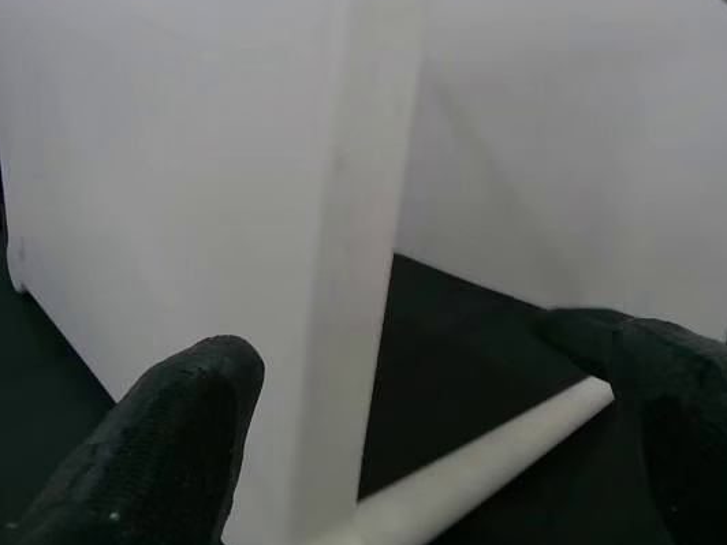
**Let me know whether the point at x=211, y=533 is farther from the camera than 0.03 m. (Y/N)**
Y

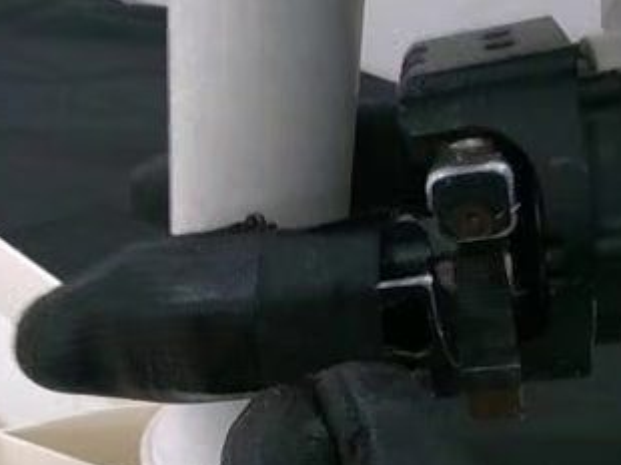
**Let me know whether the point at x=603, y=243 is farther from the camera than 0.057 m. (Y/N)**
Y

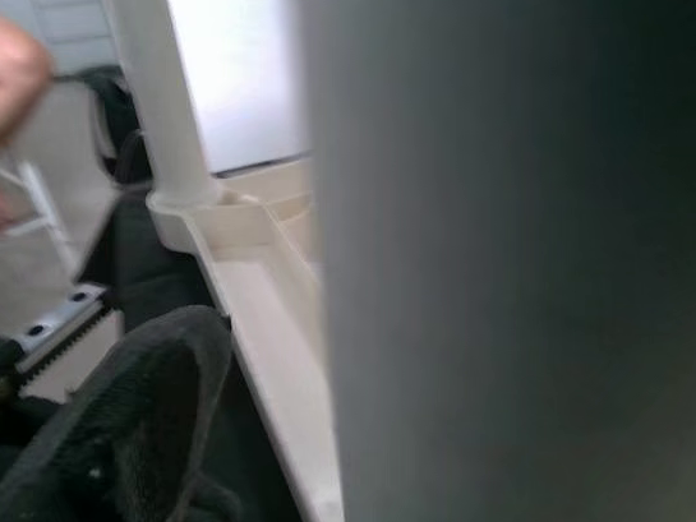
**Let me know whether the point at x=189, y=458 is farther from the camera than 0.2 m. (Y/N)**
N

